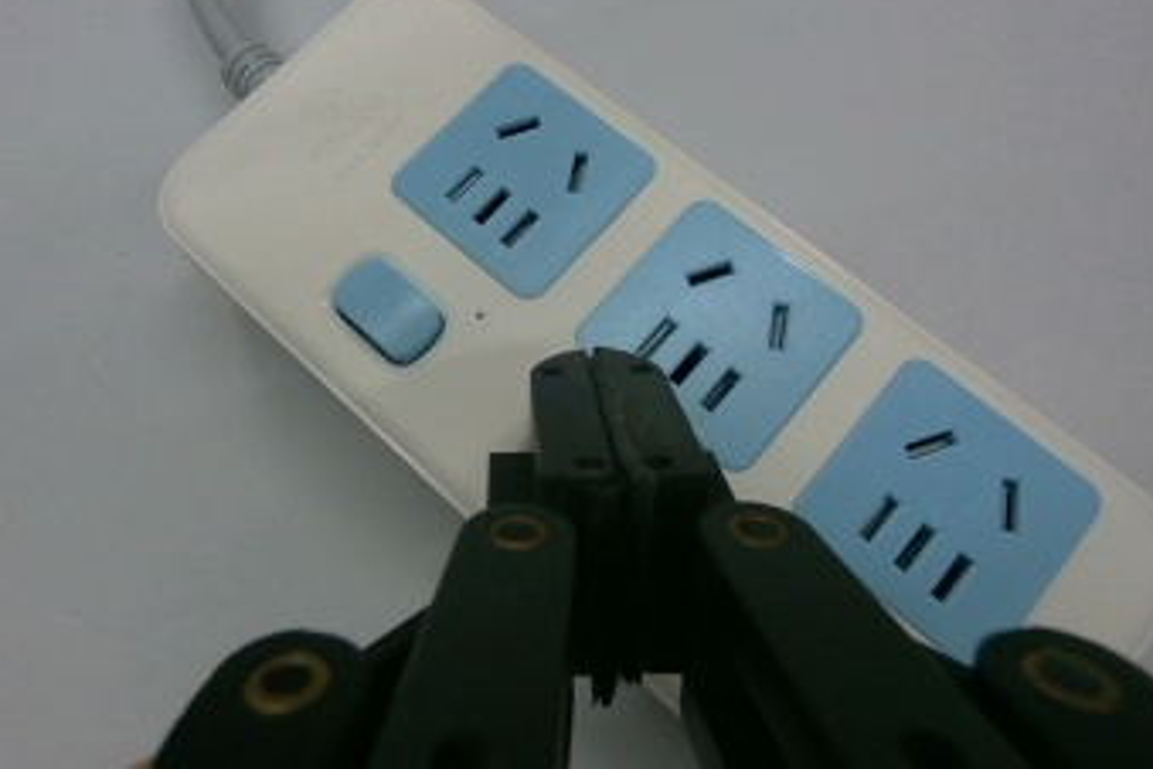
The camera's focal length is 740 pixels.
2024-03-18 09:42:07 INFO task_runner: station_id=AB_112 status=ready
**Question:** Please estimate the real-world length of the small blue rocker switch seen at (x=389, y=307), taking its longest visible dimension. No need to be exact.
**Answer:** ~2 cm

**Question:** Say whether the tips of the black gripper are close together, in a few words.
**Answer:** Yes, they are close together.

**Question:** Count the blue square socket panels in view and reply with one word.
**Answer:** Three

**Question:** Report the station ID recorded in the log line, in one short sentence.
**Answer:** The station ID is AB_112.

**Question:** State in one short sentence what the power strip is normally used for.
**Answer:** It is used to supply electricity to several plugged-in devices.

